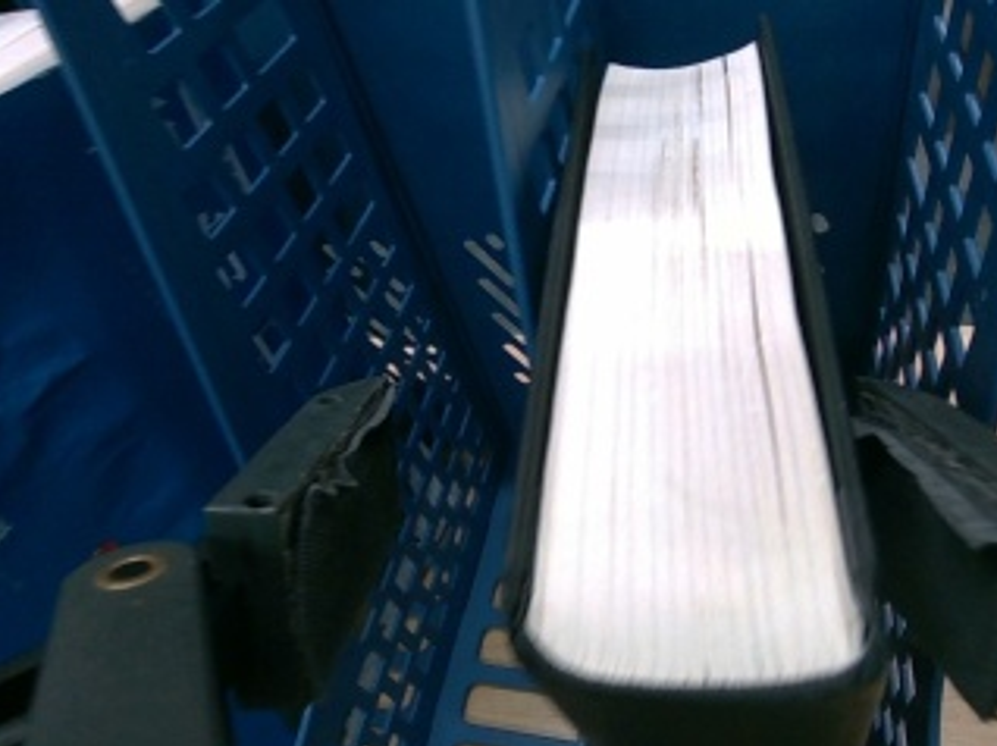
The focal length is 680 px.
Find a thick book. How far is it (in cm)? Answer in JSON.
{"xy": [691, 578], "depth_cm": 7.4}
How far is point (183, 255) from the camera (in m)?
0.151
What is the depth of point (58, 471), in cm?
16.4
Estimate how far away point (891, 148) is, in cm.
19.3
